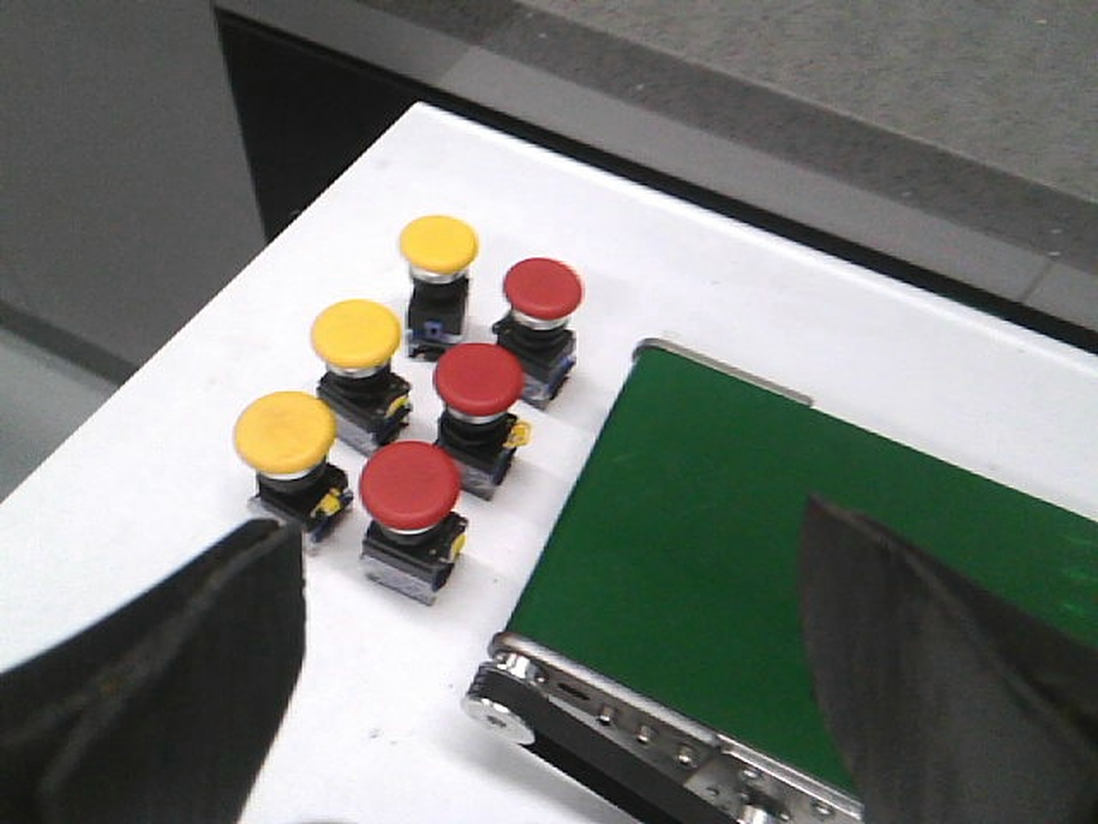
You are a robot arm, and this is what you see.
The real width of the yellow button at (x=283, y=433) is roughly 38 millimeters.
Edge to edge, the red button at (x=409, y=484) spans 37 millimeters.
